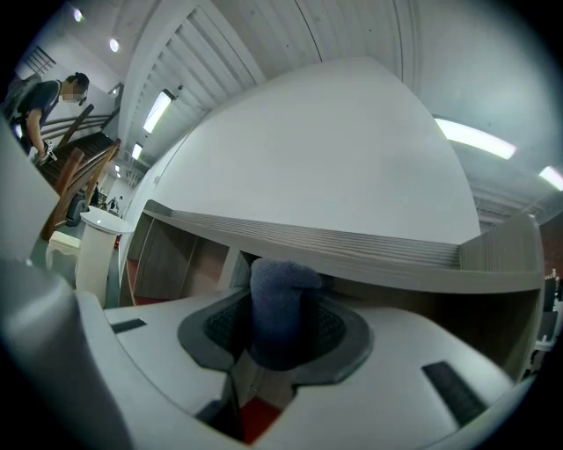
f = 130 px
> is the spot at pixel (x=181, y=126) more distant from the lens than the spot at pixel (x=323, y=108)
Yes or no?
yes
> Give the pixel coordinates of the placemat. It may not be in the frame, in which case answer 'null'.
null
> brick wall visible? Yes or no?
no
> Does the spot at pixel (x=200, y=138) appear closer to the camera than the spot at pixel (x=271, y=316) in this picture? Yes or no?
no
